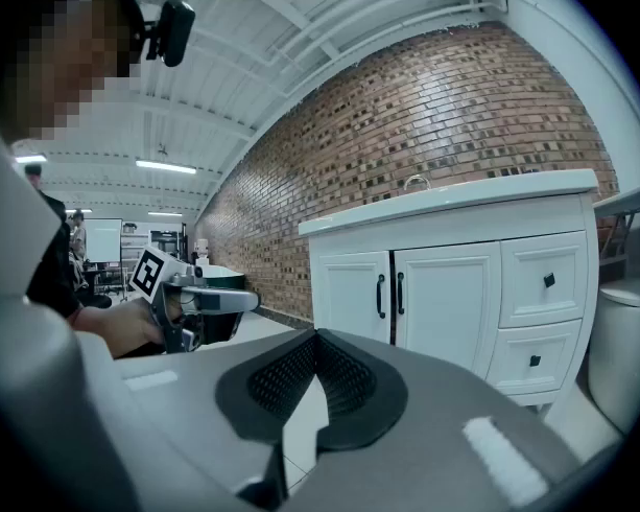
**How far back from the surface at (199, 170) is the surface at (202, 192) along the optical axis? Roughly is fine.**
101 cm behind.

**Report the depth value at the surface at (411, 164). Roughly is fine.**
Approximately 77 cm.

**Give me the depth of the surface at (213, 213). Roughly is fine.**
It's roughly 359 cm from the lens.

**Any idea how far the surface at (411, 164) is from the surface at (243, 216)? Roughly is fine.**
Estimated: 224 cm.

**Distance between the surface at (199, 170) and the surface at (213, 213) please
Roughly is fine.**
My estimate is 115 cm.

